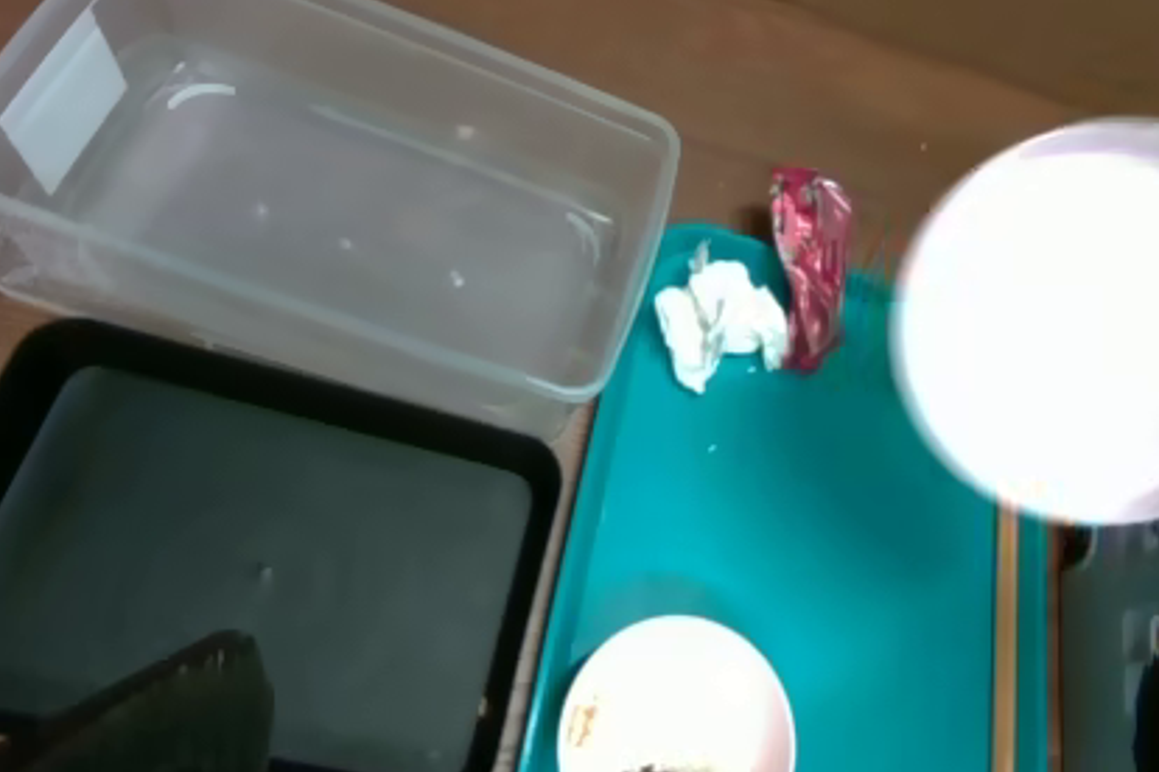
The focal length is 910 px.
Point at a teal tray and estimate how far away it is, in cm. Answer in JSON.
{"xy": [776, 516], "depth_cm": 55.6}
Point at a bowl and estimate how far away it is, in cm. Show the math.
Pixel: (678, 709)
Edges: (558, 738), (793, 738)
Size in pixels = 793 − 558 = 235 px
Actual size ≈ 12.0 cm
Distance = focal length × actual size / size in pixels = 910 × 12.0 / 235 = 46.5 cm
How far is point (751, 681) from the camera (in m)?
0.481
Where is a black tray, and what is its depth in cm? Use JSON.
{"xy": [186, 493], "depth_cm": 45.9}
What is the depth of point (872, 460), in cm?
59.2
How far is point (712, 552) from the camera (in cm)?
53.5
